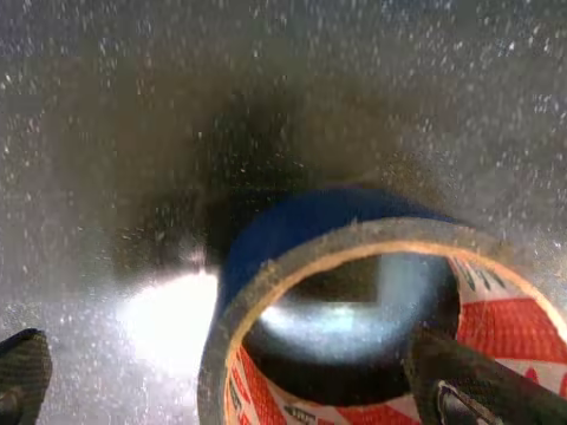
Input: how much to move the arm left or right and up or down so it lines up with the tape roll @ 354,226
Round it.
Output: Right: 0.02 metres / up: 0.04 metres
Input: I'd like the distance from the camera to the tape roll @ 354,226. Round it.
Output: 0.08 metres
